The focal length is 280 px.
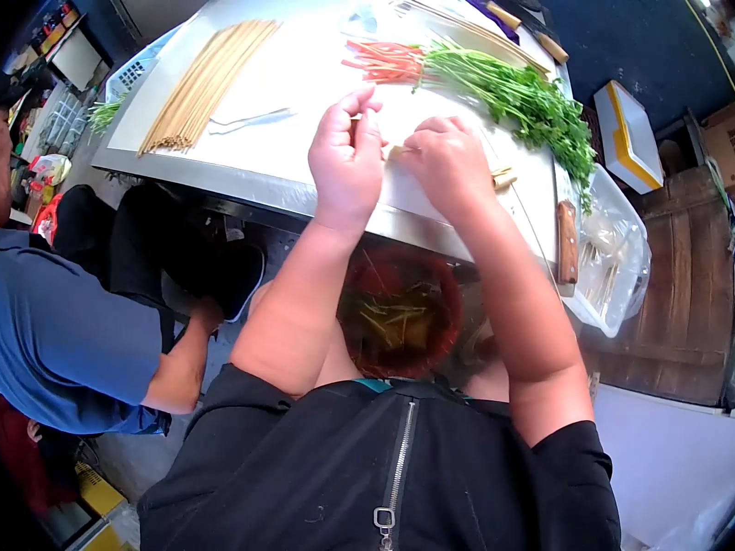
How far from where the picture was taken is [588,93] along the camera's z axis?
620mm

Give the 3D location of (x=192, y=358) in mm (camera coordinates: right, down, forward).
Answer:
(-269, 128, 359)

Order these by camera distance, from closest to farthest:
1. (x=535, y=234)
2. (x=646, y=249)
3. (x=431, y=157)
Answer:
(x=431, y=157) < (x=535, y=234) < (x=646, y=249)

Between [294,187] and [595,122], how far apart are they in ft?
3.282

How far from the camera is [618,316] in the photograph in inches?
18.20

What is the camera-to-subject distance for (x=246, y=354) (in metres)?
0.263

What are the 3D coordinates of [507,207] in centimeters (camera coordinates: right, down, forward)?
(18.9, -9.2, 34.1)

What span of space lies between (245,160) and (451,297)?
473 millimetres

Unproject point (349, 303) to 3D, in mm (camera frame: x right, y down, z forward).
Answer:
(-37, 58, 579)

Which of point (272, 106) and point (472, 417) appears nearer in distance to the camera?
point (472, 417)

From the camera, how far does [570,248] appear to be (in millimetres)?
315

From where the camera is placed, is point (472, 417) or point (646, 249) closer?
point (472, 417)

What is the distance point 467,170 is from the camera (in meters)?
0.245

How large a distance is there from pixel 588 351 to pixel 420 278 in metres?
0.768

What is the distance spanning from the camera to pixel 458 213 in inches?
9.99

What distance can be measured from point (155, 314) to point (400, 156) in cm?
36.2

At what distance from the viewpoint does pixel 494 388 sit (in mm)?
437

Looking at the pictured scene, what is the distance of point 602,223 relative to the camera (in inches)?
15.63

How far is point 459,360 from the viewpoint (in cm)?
80.3

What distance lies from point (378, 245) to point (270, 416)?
0.420 metres

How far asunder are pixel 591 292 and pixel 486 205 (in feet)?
1.739

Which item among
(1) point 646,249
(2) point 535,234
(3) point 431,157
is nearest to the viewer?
(3) point 431,157
